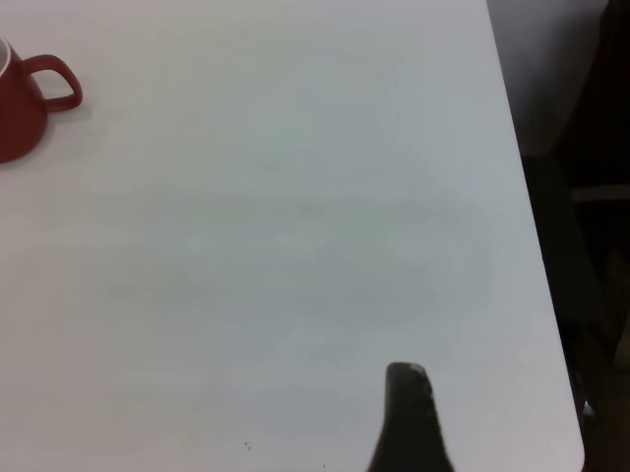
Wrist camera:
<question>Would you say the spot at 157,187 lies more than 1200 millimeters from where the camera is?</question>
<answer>No.</answer>
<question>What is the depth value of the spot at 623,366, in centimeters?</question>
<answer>75.2</answer>
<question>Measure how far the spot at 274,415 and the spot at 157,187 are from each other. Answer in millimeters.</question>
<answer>228</answer>
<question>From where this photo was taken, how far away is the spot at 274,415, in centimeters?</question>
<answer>44.4</answer>
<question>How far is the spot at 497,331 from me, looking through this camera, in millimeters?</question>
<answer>480</answer>
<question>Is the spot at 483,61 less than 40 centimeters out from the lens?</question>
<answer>No.</answer>
